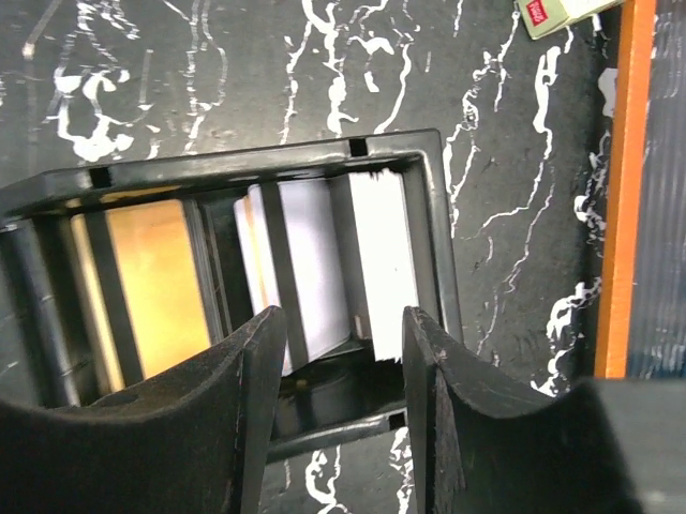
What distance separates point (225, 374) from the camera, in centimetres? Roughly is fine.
9 centimetres
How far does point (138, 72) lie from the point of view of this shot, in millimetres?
227 millimetres
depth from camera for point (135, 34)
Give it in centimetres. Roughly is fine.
22 centimetres
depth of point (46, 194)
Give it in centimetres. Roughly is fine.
15 centimetres
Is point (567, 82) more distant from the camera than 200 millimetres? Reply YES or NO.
YES
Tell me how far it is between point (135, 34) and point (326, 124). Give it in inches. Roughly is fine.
4 inches
